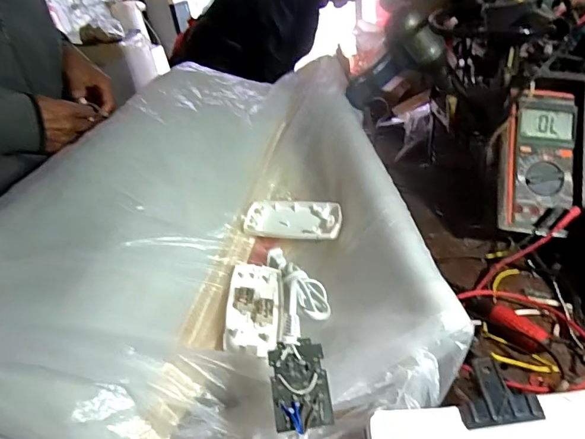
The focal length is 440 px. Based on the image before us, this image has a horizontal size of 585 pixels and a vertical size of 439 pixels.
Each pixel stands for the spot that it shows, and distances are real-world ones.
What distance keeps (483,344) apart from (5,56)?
0.701 meters

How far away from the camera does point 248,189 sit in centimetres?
54.0

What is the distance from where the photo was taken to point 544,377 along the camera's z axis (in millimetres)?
373

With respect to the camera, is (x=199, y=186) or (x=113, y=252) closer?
(x=113, y=252)

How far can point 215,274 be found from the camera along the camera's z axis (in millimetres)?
450

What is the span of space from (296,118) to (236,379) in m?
0.369

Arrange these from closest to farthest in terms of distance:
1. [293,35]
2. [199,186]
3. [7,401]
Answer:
[7,401] → [199,186] → [293,35]

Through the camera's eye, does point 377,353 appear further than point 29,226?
No

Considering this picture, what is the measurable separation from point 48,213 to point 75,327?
167 millimetres

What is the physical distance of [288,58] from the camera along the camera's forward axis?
4.015 feet

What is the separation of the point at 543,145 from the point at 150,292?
1.569 feet

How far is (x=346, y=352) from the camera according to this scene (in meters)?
0.366

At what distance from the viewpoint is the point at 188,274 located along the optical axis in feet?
1.422

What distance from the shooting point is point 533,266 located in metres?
0.512

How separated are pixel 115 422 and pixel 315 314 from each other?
0.184 meters

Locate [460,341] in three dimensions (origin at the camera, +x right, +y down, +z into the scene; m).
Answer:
(0.134, 0.098, 0.356)

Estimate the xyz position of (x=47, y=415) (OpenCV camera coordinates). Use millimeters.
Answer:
(-167, 134, 303)

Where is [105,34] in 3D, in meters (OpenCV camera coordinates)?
(-0.851, -0.843, 2.023)

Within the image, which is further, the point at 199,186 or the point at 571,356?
the point at 199,186

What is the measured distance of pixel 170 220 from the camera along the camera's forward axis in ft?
1.554

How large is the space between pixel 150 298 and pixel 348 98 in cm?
40.0

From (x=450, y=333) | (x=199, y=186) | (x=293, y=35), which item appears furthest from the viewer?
(x=293, y=35)

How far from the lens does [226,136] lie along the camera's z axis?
575 millimetres
